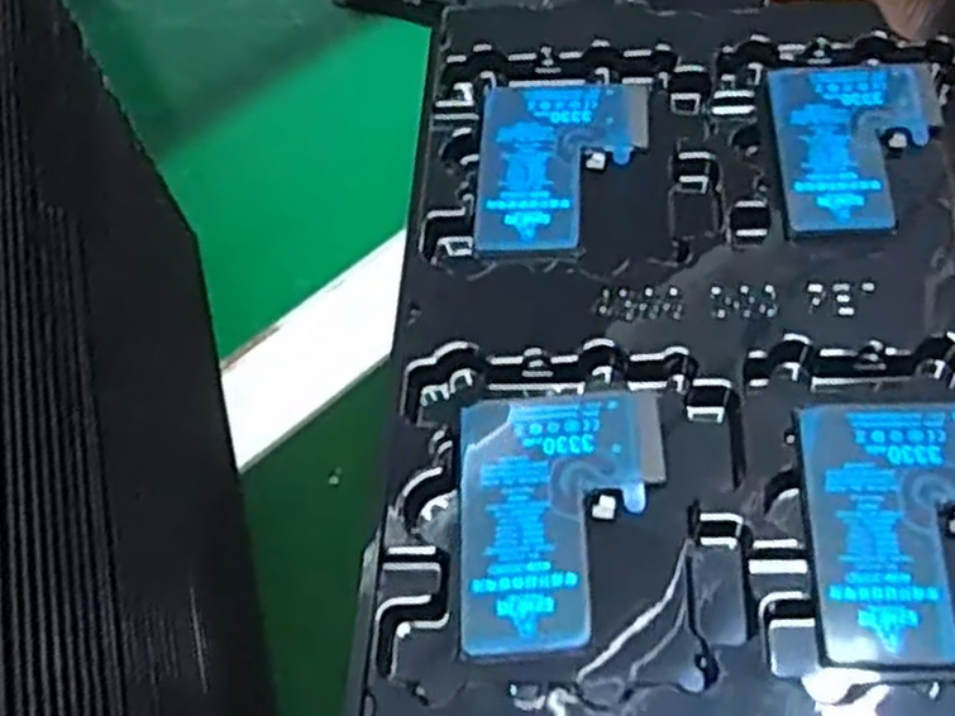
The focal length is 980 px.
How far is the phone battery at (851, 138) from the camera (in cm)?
34.6
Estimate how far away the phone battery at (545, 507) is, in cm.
27.9
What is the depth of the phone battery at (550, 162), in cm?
35.0
